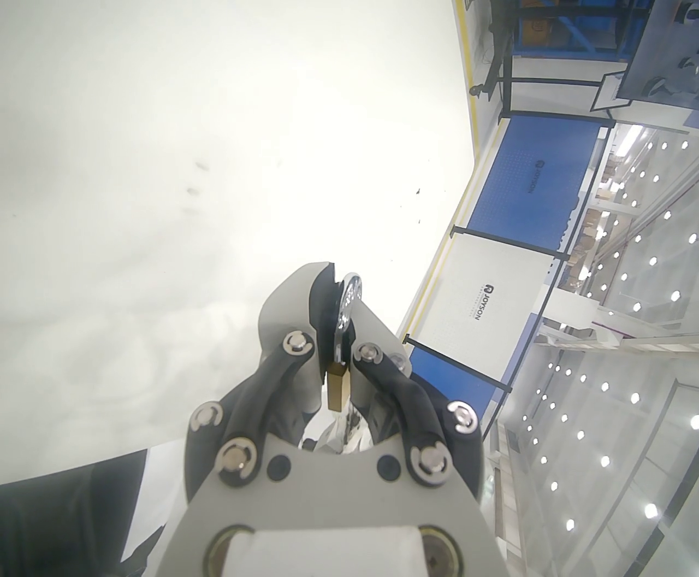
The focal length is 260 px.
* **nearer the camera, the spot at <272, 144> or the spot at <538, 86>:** the spot at <272, 144>
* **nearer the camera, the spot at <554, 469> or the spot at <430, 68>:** the spot at <430, 68>
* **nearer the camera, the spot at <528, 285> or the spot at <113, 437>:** the spot at <113, 437>
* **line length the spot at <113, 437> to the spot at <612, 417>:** 7.82 metres
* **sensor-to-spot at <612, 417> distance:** 4.85 metres
